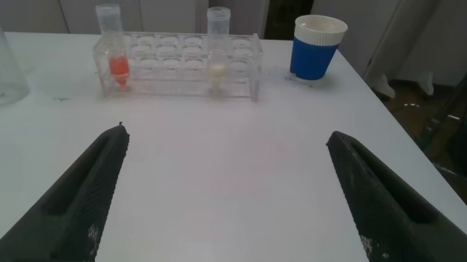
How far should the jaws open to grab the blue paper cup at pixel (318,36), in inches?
Close to 2.5 inches.
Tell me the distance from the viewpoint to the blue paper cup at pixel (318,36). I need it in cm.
38.4 centimetres.
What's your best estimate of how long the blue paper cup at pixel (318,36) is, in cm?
10.4 centimetres, roughly.
